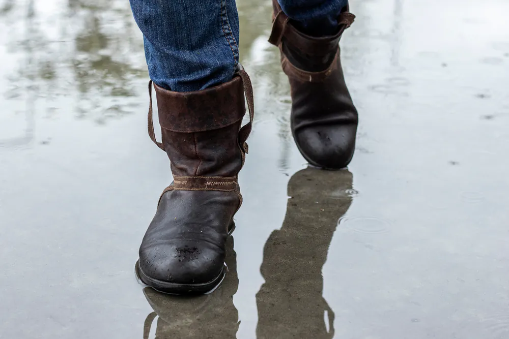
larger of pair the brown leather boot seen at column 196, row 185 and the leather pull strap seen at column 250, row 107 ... The brown leather boot
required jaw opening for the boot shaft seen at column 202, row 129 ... 0.11 metres
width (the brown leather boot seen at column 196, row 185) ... 0.09 metres
